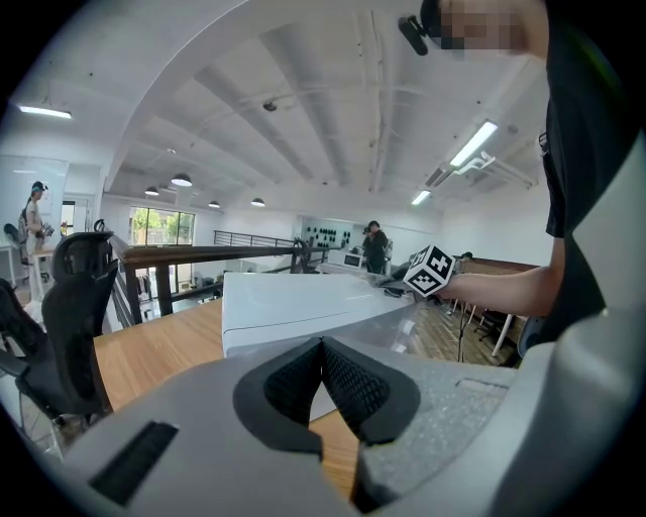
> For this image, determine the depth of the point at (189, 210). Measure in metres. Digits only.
4.82
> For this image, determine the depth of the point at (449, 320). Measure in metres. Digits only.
2.68
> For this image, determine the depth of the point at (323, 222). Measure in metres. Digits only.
6.19
